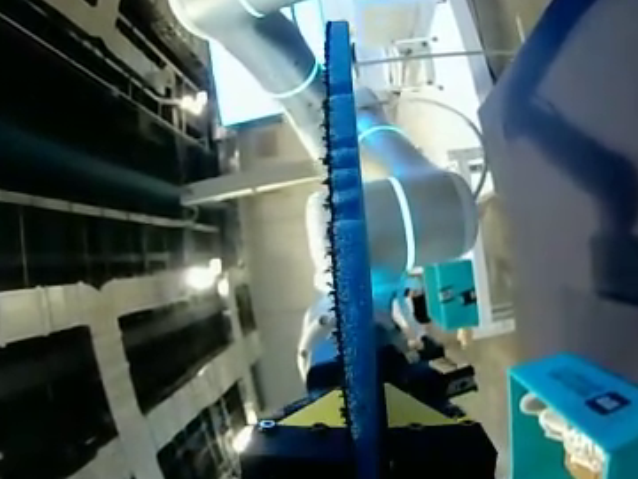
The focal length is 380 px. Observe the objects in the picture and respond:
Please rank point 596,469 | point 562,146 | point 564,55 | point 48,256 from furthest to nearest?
point 48,256 → point 562,146 → point 564,55 → point 596,469

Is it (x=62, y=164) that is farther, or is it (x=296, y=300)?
(x=296, y=300)

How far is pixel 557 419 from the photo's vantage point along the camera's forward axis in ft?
1.53

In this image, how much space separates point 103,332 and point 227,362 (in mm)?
3398

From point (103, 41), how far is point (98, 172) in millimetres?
2111

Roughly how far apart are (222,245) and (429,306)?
21.389 feet

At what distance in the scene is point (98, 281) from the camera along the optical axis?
488.6 cm

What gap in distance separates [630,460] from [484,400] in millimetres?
4586

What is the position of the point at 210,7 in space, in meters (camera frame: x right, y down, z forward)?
(-0.128, -0.252, 0.345)

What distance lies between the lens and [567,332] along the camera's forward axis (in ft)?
2.00

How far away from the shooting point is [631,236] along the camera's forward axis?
1.278ft

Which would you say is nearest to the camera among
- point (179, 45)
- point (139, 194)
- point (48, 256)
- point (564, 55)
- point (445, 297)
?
point (564, 55)

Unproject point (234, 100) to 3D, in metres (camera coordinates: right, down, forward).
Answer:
(-0.477, -0.756, 1.926)

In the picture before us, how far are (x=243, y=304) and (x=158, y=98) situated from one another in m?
4.43

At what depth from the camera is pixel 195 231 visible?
286.90 inches

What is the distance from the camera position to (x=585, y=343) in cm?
54.0

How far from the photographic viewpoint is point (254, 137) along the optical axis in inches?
278.45

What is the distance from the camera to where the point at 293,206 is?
735.6cm

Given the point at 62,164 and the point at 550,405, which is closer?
the point at 550,405

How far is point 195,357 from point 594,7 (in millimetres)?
7540

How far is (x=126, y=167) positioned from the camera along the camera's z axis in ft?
17.96

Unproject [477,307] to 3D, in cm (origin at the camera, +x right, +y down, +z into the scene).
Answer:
(65.0, 28.5, 143.3)
